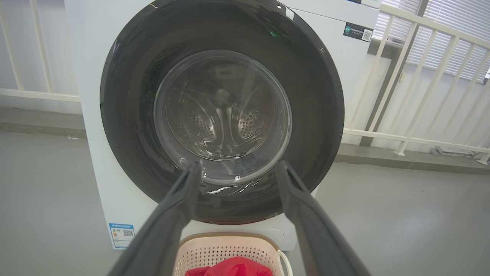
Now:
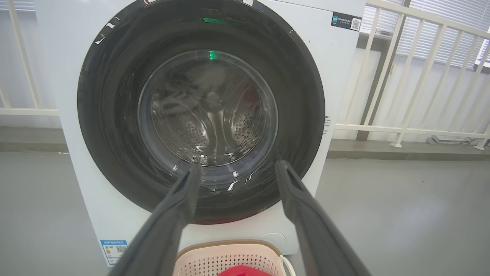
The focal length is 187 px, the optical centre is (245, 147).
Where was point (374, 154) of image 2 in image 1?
[377, 161]
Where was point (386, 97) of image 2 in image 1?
[392, 105]
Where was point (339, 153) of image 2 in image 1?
[342, 157]
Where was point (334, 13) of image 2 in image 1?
[347, 23]
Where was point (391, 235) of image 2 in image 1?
[386, 241]
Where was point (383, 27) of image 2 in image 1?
[395, 35]
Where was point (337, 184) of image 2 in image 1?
[337, 188]
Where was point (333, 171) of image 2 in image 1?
[335, 175]
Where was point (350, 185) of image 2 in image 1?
[350, 189]
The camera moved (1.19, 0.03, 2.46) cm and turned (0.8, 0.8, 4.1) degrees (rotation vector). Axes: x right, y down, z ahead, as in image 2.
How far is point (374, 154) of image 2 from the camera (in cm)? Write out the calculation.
Same point in image 1: (377, 161)
Lens distortion: small
With the camera's turn undone = (377, 161) rotated by (-0.8, -0.8, -4.1) degrees = (374, 154)
Disparity in x = 374 - 374 = 0 px, too small to triangulate
Depth ~ 154.9 cm
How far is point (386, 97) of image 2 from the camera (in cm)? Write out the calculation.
Same point in image 1: (392, 105)
Lens distortion: small
With the camera's turn undone = (392, 105) rotated by (-0.8, -0.8, -4.1) degrees = (384, 98)
Disparity in x = 384 - 386 = -2 px, too small to triangulate
Depth ~ 149.3 cm
